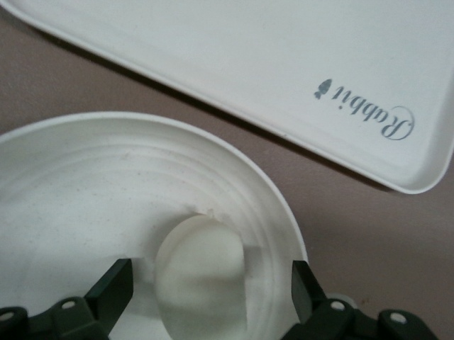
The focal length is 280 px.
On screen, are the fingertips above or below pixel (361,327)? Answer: The fingertips appear above pixel (361,327) in the picture.
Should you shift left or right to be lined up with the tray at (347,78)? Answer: From what I can see, right.
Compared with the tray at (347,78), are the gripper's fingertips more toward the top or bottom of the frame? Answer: The gripper's fingertips are closer to the bottom edge than the tray at (347,78).
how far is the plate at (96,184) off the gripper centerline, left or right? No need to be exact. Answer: From here, 0.06 metres left.
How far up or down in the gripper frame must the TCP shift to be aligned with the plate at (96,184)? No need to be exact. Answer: Go 0.06 metres up.
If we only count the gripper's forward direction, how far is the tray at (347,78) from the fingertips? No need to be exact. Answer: Around 0.03 metres to go.
